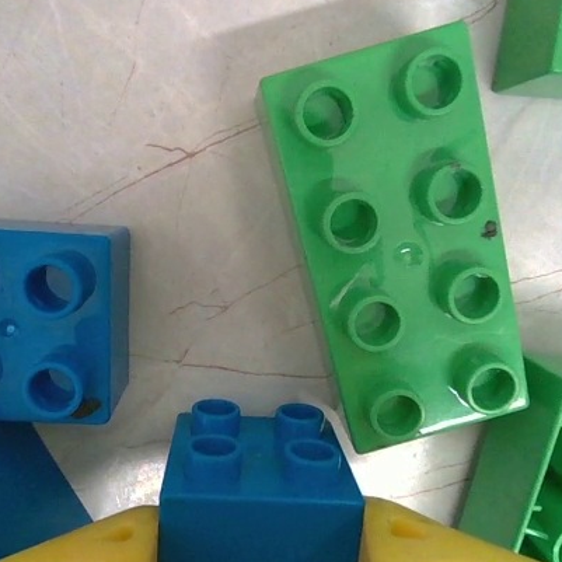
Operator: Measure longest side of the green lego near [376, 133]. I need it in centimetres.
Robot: 6.1 centimetres
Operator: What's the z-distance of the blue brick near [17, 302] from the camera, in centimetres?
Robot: 8.6 centimetres
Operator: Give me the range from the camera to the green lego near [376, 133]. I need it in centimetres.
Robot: 8.2 centimetres
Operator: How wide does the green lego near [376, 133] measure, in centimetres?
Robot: 3.1 centimetres
